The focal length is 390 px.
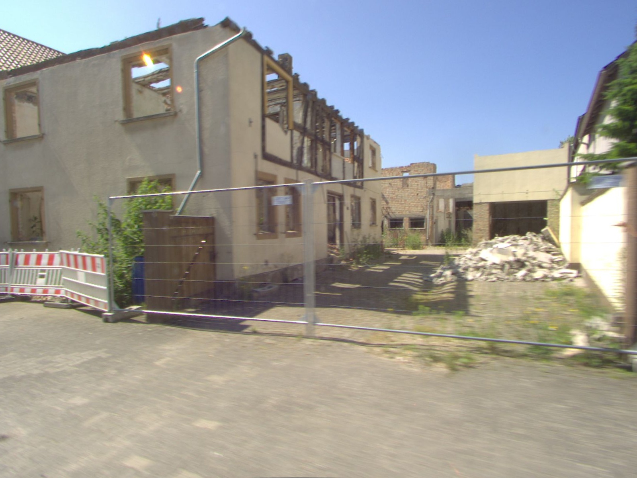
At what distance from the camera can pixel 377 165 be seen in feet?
65.0

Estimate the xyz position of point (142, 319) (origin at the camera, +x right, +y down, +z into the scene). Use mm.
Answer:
(-2947, 1298, 6374)

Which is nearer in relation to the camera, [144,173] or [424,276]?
[144,173]

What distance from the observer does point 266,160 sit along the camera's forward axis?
8938mm

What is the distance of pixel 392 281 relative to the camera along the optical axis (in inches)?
417

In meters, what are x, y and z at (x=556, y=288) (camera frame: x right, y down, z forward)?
(5.26, 1.07, 8.98)

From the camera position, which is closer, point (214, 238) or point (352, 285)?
point (214, 238)

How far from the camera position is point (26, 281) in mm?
9835

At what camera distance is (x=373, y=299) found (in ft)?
26.9

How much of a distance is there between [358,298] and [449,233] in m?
25.8

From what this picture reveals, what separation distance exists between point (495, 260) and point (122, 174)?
9428mm

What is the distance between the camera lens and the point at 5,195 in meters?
9.92

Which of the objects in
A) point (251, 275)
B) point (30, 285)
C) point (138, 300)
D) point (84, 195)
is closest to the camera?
point (138, 300)

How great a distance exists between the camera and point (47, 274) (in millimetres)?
9458

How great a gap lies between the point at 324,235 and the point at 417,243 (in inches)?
589

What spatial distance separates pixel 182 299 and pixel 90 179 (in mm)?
4235

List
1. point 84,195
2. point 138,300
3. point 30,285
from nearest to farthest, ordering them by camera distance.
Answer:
point 138,300
point 84,195
point 30,285

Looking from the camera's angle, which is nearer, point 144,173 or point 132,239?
point 132,239

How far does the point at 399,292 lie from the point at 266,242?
10.7 ft

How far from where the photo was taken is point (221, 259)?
7684mm

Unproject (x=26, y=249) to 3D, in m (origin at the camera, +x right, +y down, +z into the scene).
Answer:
(-7.56, 0.26, 9.69)

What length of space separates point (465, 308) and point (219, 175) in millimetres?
5186

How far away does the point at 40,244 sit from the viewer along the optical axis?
941cm
